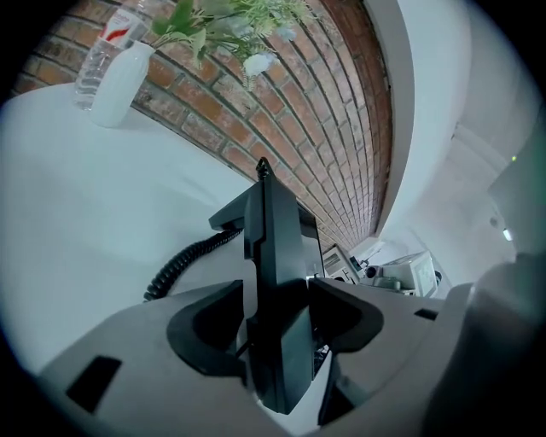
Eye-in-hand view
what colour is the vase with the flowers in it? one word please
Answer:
white
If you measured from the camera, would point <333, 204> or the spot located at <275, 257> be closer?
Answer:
The spot located at <275, 257>
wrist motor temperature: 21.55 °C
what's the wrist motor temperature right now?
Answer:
21.55 °C
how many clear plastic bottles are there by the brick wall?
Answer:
just one
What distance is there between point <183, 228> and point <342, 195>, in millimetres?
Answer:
818 millimetres
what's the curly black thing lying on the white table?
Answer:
a coiled cord
